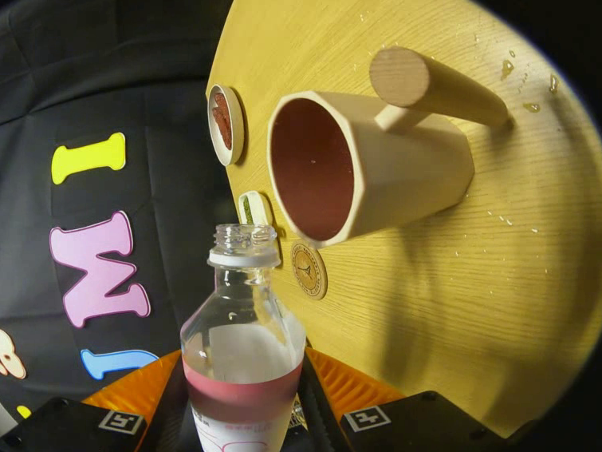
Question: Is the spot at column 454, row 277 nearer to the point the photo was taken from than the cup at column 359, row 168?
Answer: no

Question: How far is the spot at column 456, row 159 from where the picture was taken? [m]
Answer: Estimated at 0.139 meters.

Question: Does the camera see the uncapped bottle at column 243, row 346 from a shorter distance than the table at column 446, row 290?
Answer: yes

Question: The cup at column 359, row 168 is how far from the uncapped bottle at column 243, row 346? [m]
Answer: Roughly 0.095 meters in a straight line.

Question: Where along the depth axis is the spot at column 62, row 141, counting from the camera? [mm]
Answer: That's 606 millimeters.

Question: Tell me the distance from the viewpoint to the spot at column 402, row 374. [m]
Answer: Maybe 0.233 meters.

